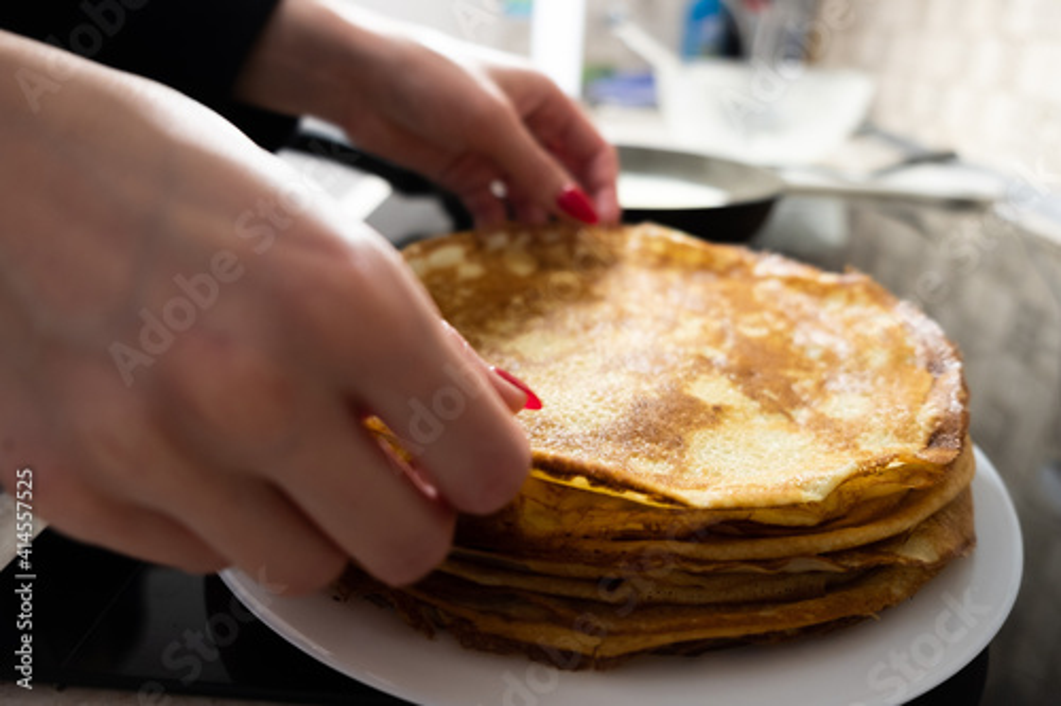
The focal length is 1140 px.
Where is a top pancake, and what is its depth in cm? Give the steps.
Pixel: (703, 365)
Endpoints: (410, 263), (962, 429)
Size in the image = √((962 - 410)² + (429 - 263)²) = 576 px
True size ≈ 21.2 cm
Distance from the camera = focal length × true size / size in the image = 1140 × 21.2 / 576 = 42.0 cm
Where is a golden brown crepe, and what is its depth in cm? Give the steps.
Pixel: (692, 446)
Endpoints: (374, 429), (968, 450)
Size in the image = √((968 - 374)² + (450 - 429)²) = 594 px
True size ≈ 18.8 cm
Distance from the camera = focal length × true size / size in the image = 1140 × 18.8 / 594 = 36.1 cm
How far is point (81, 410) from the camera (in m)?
0.25
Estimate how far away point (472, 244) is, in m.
0.51
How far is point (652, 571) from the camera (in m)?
0.33
